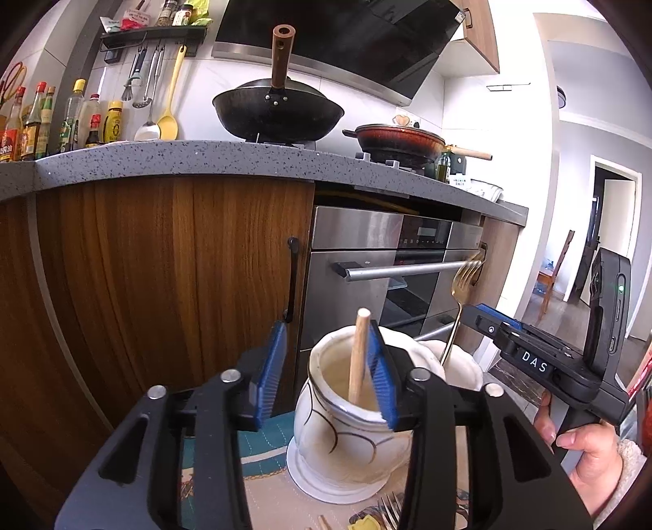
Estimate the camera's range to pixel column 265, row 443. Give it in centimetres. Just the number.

20.4

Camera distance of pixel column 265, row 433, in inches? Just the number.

8.5

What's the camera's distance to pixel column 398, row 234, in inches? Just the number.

19.8

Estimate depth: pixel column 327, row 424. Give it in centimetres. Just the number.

12.0

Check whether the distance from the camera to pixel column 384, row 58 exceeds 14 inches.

Yes.

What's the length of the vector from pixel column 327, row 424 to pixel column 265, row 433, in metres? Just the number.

0.144

